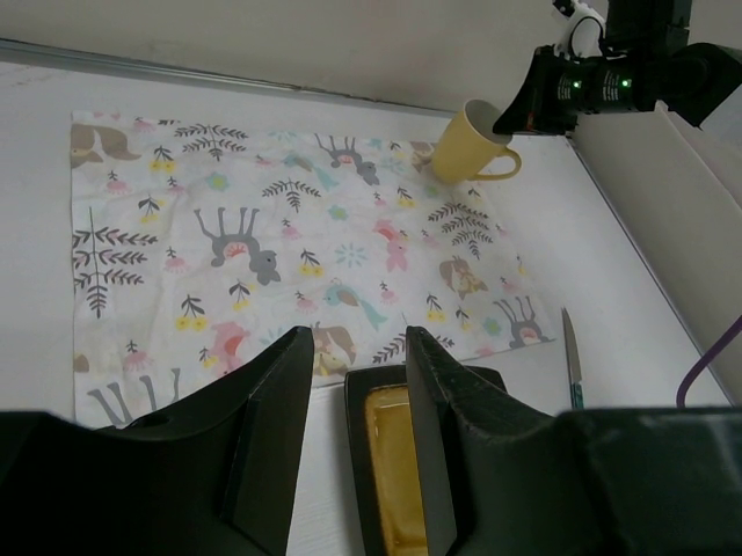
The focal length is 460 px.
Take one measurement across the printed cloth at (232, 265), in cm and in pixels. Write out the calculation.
Real size ≈ 54.7 cm
Edges: (73, 269), (519, 260)
Size in the image = √((519 - 73)² + (269 - 260)²) = 446 px
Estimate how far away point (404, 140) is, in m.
0.697
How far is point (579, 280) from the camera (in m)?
0.697
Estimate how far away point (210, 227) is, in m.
0.484
